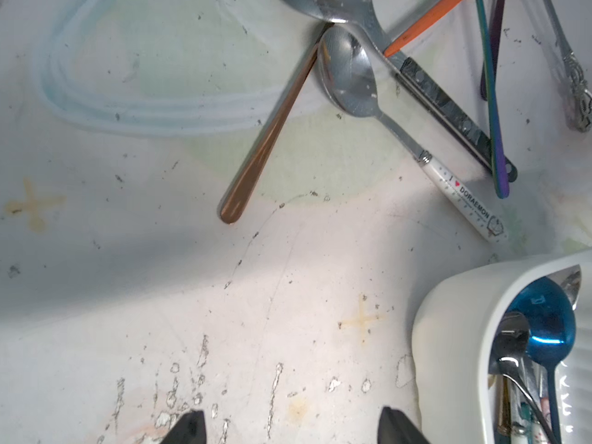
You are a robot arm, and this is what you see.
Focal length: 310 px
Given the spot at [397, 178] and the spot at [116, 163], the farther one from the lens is the spot at [397, 178].
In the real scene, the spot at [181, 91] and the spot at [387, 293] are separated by 16.4 centimetres, point to point.
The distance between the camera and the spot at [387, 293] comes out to 19.8 centimetres.
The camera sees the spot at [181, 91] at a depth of 16.4 centimetres.
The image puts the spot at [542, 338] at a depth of 18.7 centimetres.
